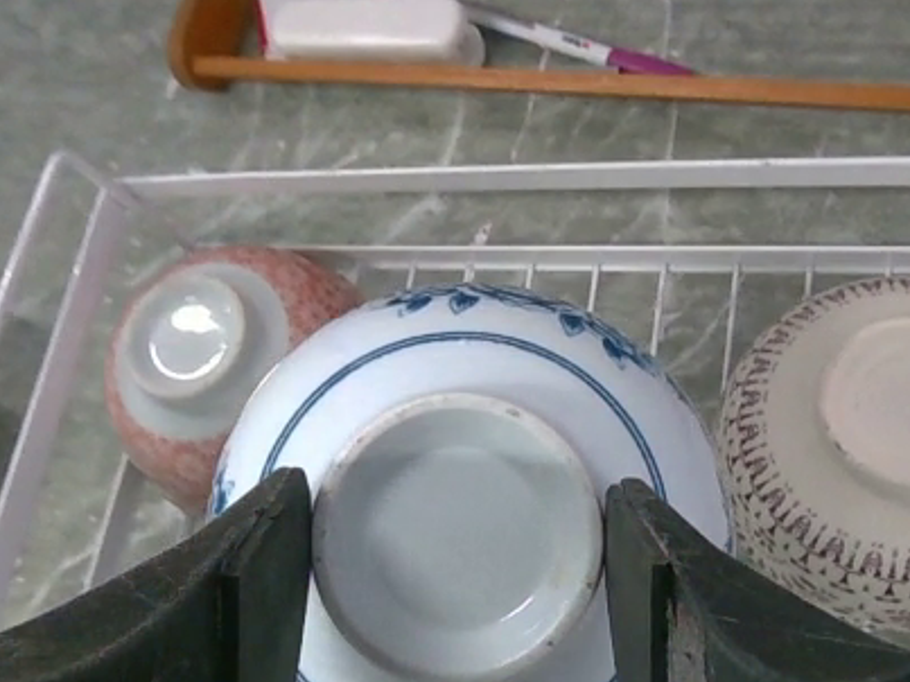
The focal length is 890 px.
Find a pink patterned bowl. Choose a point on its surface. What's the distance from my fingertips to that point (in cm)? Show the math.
Where the fingertips would meet: pixel (481, 484), depth ≈ 14.9 cm
Pink patterned bowl: pixel (224, 312), depth ≈ 31.8 cm
Ahead = object depth - fingertip depth = 31.8 - 14.9 = 16.9 cm
Right of the fingertips ≈ -9.6 cm
Down from the fingertips ≈ -4.2 cm
Straight-line distance = sqrt(ahead^2 + right^2 + down^2) = sqrt(16.9^2 + (-9.6)^2 + (-4.2)^2) = 19.9 cm
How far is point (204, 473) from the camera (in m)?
0.323
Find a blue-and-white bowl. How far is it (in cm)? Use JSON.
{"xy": [461, 423], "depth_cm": 14.4}
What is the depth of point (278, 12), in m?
0.449
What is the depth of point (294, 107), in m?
0.481
